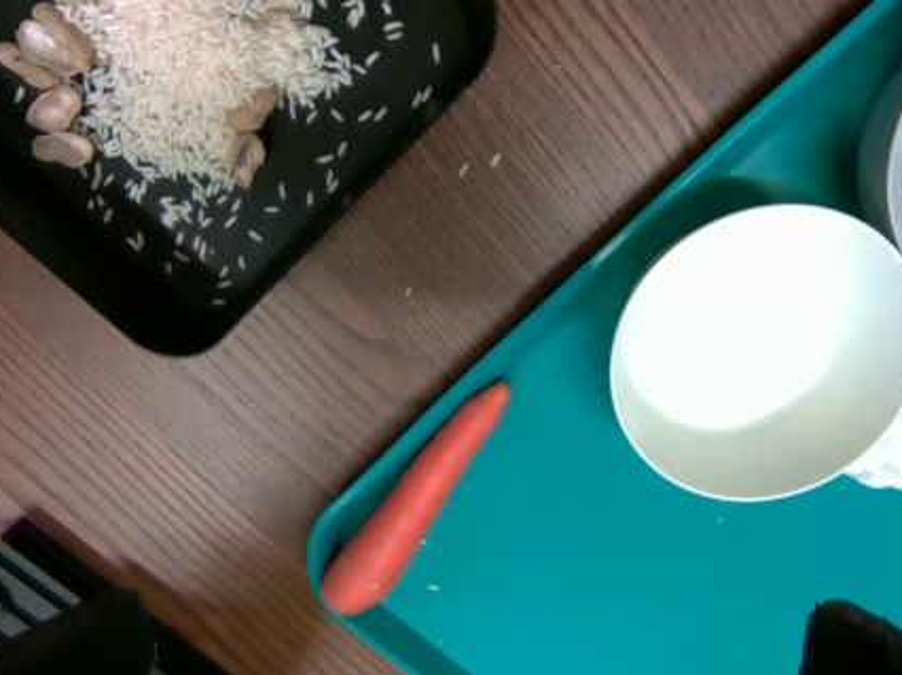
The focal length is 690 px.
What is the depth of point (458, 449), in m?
0.308
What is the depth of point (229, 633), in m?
0.370
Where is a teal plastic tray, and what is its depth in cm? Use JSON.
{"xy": [606, 631], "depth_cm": 36.6}
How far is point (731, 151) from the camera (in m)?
0.271
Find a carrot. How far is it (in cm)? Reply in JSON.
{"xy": [371, 563], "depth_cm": 31.6}
